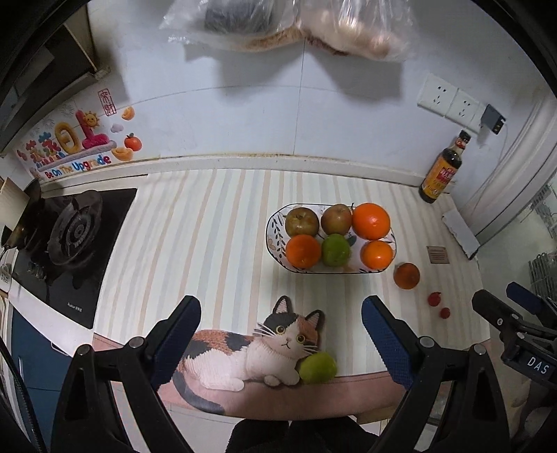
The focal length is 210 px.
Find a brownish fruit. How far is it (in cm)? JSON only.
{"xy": [335, 219], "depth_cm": 39.7}
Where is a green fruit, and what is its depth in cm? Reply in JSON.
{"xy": [318, 368], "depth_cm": 27.9}
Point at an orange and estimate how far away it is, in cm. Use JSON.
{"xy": [370, 219], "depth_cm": 39.1}
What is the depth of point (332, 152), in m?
0.50
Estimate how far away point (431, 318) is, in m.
0.35
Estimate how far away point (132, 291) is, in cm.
36.4
